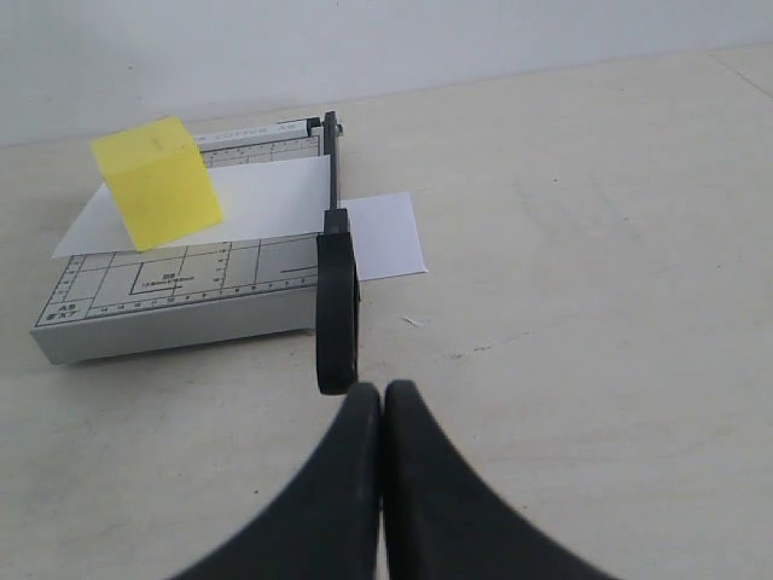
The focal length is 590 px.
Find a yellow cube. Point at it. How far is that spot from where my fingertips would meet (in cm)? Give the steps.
Where the fingertips would meet: at (381, 423), depth ≈ 12.0 cm
Yellow cube: at (151, 163), depth ≈ 38.0 cm
Forward = object depth - fingertip depth = 38.0 - 12.0 = 26.0 cm
Right of the fingertips ≈ -14.7 cm
Down from the fingertips ≈ -9.6 cm
Total distance = √(forward² + right² + down²) = √(26.0² + (-14.7)² + (-9.6)²) = 31.4 cm
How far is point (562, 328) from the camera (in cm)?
35.4
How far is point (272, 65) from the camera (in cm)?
63.1
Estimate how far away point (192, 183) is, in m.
0.40
